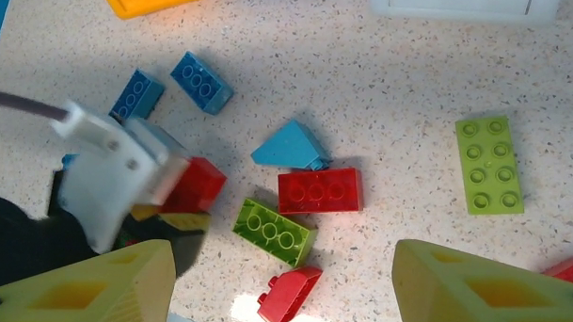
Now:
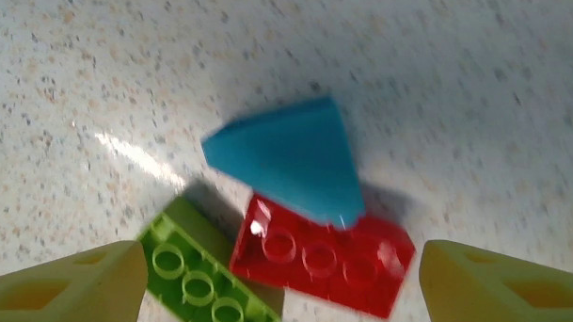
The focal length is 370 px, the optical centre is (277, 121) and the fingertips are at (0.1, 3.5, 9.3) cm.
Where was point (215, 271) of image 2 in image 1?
[276, 220]
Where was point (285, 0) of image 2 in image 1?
[276, 98]
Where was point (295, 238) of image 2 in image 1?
[303, 187]
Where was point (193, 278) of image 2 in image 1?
[266, 226]
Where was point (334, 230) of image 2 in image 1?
[317, 174]
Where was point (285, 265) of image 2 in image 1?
[302, 201]
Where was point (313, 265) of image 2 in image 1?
[314, 197]
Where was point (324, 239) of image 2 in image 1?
[314, 182]
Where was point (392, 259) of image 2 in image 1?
[347, 178]
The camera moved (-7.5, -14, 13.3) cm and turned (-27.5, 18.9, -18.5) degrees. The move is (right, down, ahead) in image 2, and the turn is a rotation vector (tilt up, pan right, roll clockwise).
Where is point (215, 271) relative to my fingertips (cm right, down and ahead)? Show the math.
Match in image 1: (276, 220)
Lens distortion: small
With the camera's turn undone = (276, 220) rotated by (27.5, -18.9, 18.5) degrees = (146, 14)
Disparity in y = 14 − 271 = -257 px
Pixels from centre = 14 − 121 = -107 px
Depth = (focal length × move down − pixels from centre × move ahead) / disparity = (370 × (-14) − (-107) × 13.3) / (-257) = (-5180 − (-1423.1)) / (-257) = -3756.9 / (-257) = 14.6 cm
Right of the camera = (x − centre x) × depth / focal length = (215 − 277) × 14.6 / 370 = -2.4 cm
Down from the camera = (y − centre y) × depth / focal length = (271 − 121) × 14.6 / 370 = 5.9 cm
Offset = (right, down, depth) − fingertips = (-2.4, 5.9, 14.6) − (0.1, 3.5, 9.3) = (-2.5, 2.4, 5.3) cm
Is that point where the fingertips would close? no
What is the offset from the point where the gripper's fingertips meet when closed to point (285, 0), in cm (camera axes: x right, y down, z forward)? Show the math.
Match in image 1: (276, 98)
Lens distortion: small
With the camera's turn undone = (276, 98) rotated by (27.5, -18.9, 18.5) degrees = (181, -130)
Disparity in y = -130 − 0 = -130 px
Pixels from centre = -130 − 121 = -251 px
Depth = (focal length × move down − pixels from centre × move ahead) / disparity = (370 × (-14) − (-251) × 13.3) / (-130) = (-5180 − (-3338.3)) / (-130) = -1841.7 / (-130) = 14.2 cm
Right of the camera = (x − centre x) × depth / focal length = (285 − 277) × 14.2 / 370 = 0.3 cm
Down from the camera = (y − centre y) × depth / focal length = (0 − 121) × 14.2 / 370 = -4.6 cm
Offset = (right, down, depth) − fingertips = (0.3, -4.6, 14.2) − (0.1, 3.5, 9.3) = (0.2, -8.1, 4.9) cm
Is that point where the fingertips would close? no
